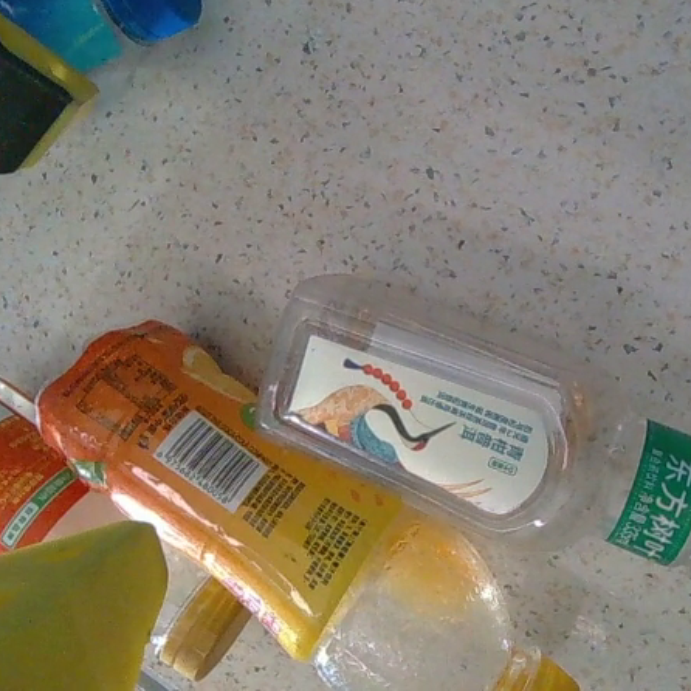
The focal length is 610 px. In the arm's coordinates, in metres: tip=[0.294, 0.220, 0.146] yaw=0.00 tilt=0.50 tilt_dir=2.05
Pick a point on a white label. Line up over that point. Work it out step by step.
White label: at (468, 442)
Where the gripper would land: (512, 445)
Gap right in the image ≈ -0.012 m
Gap up in the image ≈ 0.001 m
Image right, in the arm's axes = (cos(yaw), sin(yaw)) = (cos(0.00), sin(0.00)) = (1.000, 0.000)
Image up, in the arm's axes = (-sin(yaw), cos(yaw)) = (0.000, 1.000)
Move = gap right · image right + gap up · image up = -0.012 · (1.000, 0.000) + 0.001 · (0.000, 1.000) = (-0.012, 0.001) m
New position = tip + move = (0.294, 0.220) + (-0.012, 0.001) = (0.282, 0.221) m
Distance to move = √((-0.012)² + 0.001²) = 0.012 m
Lined up to begin with (within 0.02 m)? 0.012 < 0.02, so yes
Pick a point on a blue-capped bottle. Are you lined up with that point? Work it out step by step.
Blue-capped bottle: at (99, 8)
Where the gripper would land: (512, 445)
Gap right in the image ≈ -0.152 m
Gap up in the image ≈ 0.149 m
Image right, in the arm's axes = (cos(yaw), sin(yaw)) = (cos(0.00), sin(0.00)) = (1.000, 0.000)
Image up, in the arm's axes = (-sin(yaw), cos(yaw)) = (0.000, 1.000)
Move = gap right · image right + gap up · image up = -0.152 · (1.000, 0.000) + 0.149 · (0.000, 1.000) = (-0.152, 0.149) m
New position = tip + move = (0.294, 0.220) + (-0.152, 0.149) = (0.142, 0.369) m
Distance to move = √((-0.152)² + 0.149²) = 0.213 m
Lined up (within 0.02 m)? 0.213 ≥ 0.02, so no
